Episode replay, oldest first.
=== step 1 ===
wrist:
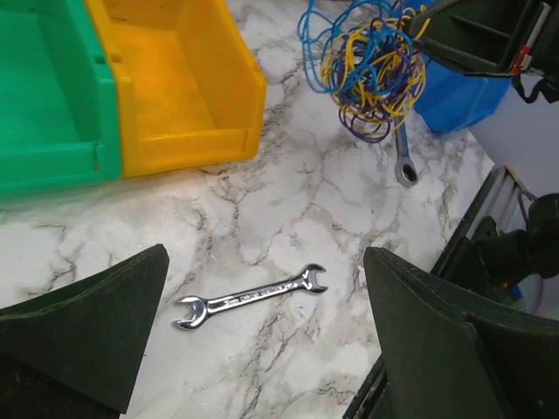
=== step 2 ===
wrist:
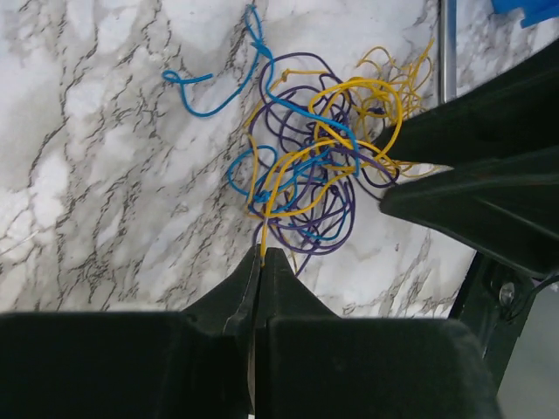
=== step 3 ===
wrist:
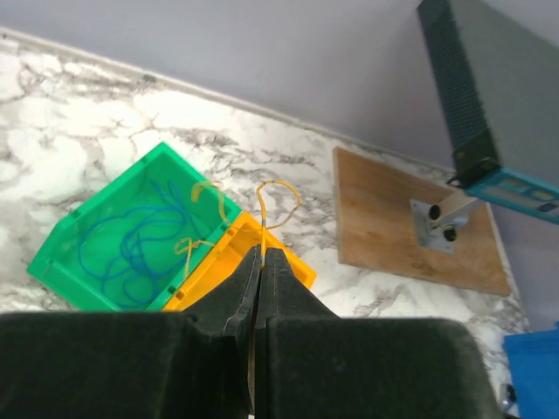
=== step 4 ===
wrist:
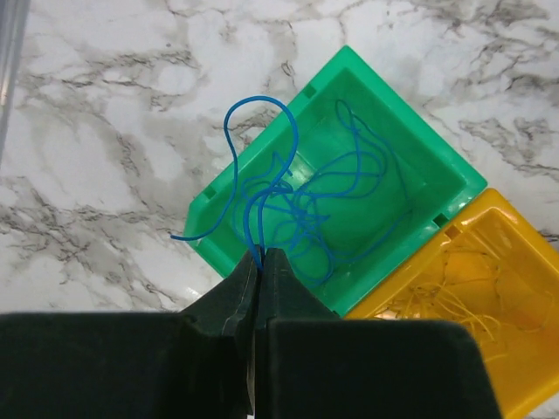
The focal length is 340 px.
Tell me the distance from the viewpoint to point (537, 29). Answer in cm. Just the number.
26
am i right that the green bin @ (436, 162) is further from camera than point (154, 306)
no
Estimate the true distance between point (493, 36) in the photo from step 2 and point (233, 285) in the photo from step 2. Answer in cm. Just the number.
39
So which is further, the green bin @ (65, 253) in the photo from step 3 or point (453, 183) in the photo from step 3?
green bin @ (65, 253) in the photo from step 3
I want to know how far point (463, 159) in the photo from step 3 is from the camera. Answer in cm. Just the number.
31
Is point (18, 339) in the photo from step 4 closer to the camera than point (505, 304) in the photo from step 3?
yes
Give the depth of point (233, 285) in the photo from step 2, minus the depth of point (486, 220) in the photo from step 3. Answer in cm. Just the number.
-68
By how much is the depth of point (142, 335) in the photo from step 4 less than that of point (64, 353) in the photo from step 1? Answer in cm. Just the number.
4
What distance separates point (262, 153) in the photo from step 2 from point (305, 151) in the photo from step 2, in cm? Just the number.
3
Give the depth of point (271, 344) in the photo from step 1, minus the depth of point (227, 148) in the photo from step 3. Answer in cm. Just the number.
-25
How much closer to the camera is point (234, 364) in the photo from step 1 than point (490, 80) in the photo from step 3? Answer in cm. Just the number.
9
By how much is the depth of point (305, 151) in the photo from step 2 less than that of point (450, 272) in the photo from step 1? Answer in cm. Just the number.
24
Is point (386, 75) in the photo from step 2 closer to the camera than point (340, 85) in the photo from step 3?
yes
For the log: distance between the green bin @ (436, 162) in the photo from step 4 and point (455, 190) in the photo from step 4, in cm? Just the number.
2
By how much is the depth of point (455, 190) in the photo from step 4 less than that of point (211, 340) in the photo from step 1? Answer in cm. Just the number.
5
